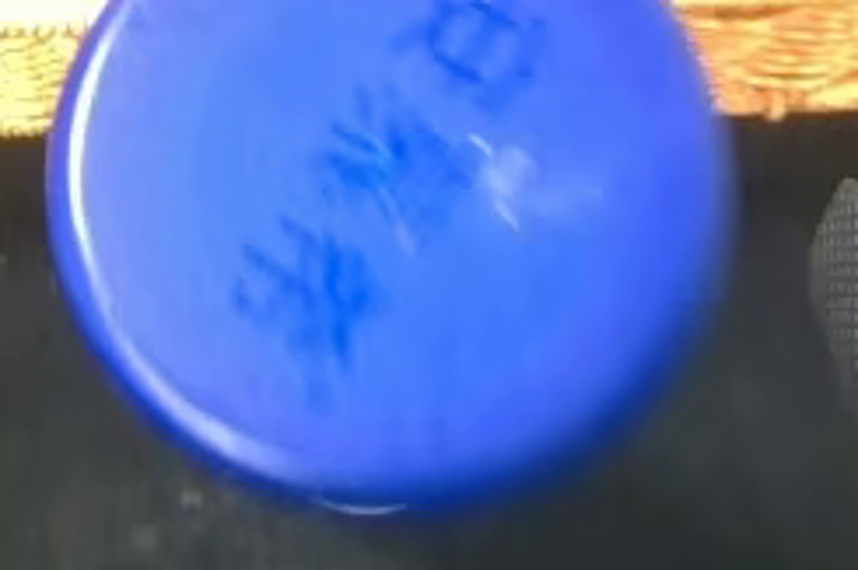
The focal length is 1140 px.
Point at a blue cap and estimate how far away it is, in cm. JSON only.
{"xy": [397, 183], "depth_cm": 8.4}
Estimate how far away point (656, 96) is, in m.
0.085
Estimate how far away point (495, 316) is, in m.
0.081
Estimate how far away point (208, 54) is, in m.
0.087
